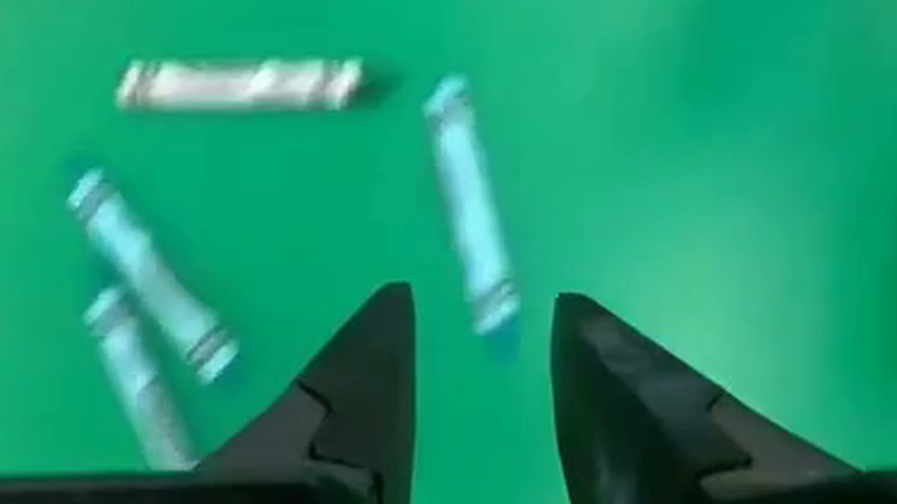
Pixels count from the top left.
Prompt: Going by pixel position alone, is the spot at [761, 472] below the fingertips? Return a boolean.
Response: True.

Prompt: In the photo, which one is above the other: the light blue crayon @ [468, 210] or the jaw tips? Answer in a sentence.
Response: The light blue crayon @ [468, 210] appears above the jaw tips in the photo.

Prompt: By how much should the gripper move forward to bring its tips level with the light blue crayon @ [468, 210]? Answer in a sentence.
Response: Looking down the gripper's axis, the fingertips are behind the light blue crayon @ [468, 210] by 0.136m.

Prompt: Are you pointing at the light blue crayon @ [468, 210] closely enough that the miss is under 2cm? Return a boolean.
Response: False

